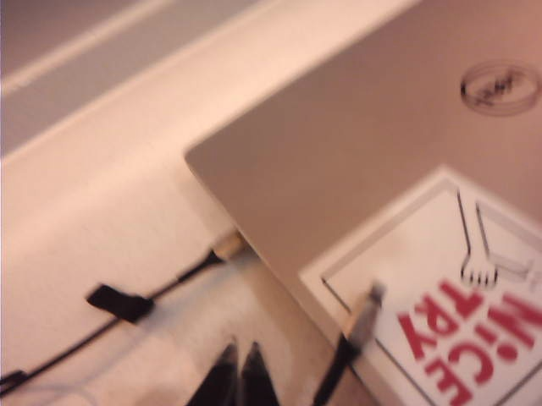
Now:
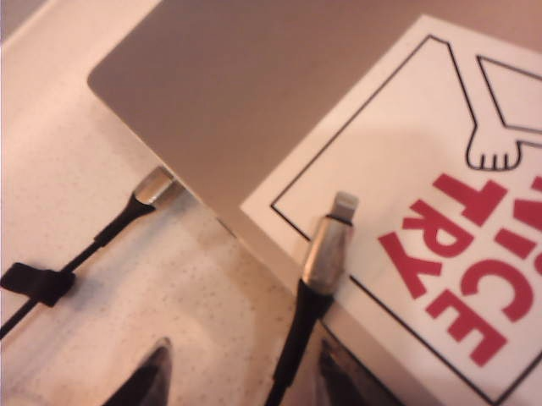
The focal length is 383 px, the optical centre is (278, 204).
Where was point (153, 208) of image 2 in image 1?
[224, 261]
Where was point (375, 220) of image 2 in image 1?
[395, 302]
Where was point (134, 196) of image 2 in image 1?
[211, 250]
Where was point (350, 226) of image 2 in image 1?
[379, 305]
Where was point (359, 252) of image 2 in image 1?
[382, 322]
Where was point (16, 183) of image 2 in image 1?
[103, 218]
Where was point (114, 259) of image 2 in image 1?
[184, 294]
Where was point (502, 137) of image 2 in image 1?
[486, 261]
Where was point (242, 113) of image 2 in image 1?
[305, 206]
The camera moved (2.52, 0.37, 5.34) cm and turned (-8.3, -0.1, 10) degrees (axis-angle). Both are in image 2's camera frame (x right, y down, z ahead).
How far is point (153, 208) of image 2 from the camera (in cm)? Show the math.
Match in image 1: (224, 261)
Lens distortion: small
With the camera's turn undone = (224, 261) rotated by (8.3, 0.1, -10) degrees = (231, 214)
Disparity in x = 231 - 153 = 78 px
Pixels from centre = 231 - 278 = -47 px
Depth = (focal length * move right - pixels from centre * move ahead) / disparity = (383 * 2.52 - (-47) * 5.34) / 78 = (965.16 - (-250.98)) / 78 = 1216.14 / 78 = 15.6 cm
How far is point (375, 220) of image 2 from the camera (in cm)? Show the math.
Match in image 1: (395, 302)
Lens distortion: small
With the camera's turn undone = (395, 302) rotated by (8.3, 0.1, -10) degrees = (403, 224)
Disparity in x = 403 - 375 = 28 px
Pixels from centre = 403 - 278 = 125 px
Depth = (focal length * move right - pixels from centre * move ahead) / disparity = (383 * 2.52 - 125 * 5.34) / 28 = (965.16 - 667.5) / 28 = 297.66 / 28 = 10.6 cm
